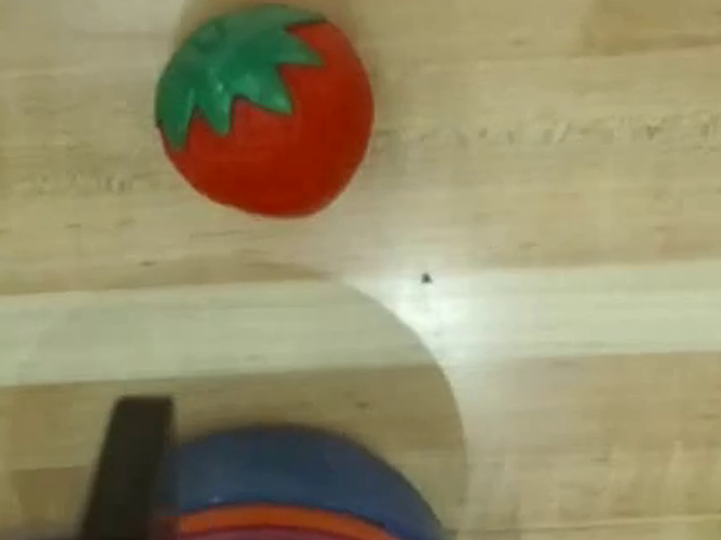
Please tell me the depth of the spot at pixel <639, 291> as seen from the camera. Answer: 30.9 centimeters.
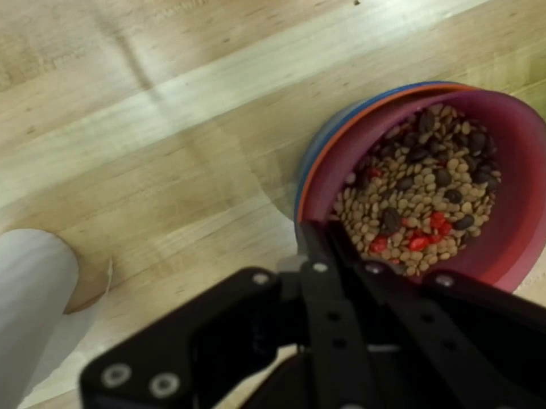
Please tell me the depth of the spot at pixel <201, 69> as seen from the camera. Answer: 21.4 centimeters.
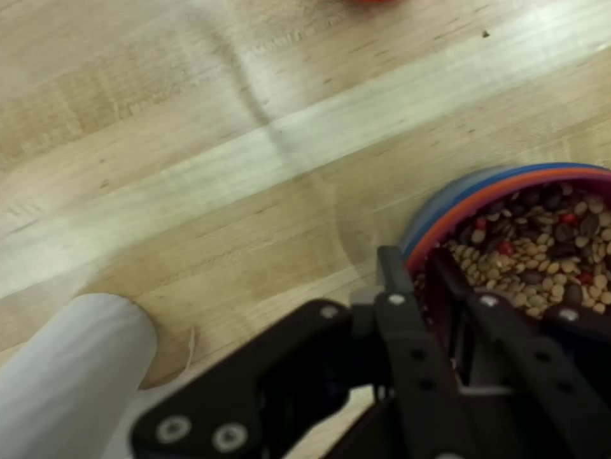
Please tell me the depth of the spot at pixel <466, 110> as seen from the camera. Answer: 20.3 centimeters.
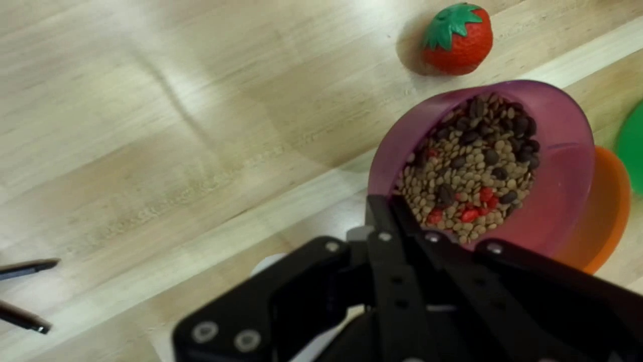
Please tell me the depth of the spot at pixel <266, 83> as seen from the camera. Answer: 25.3 centimeters.
